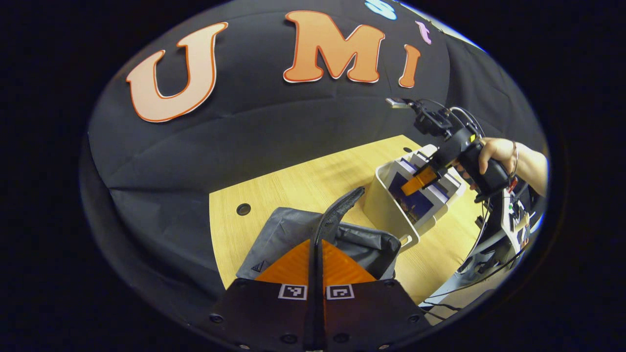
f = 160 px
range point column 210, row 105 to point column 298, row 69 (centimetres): 27
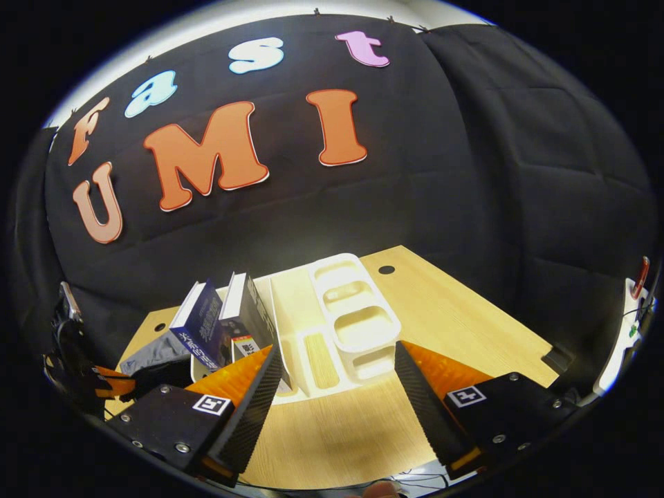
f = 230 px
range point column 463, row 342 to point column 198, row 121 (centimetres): 91
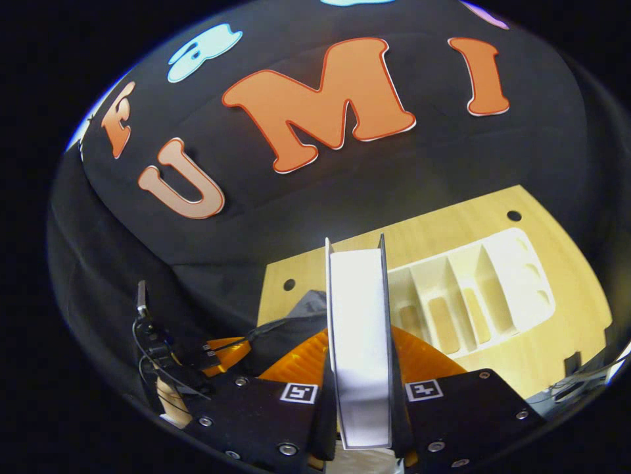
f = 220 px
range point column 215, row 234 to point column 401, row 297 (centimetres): 67
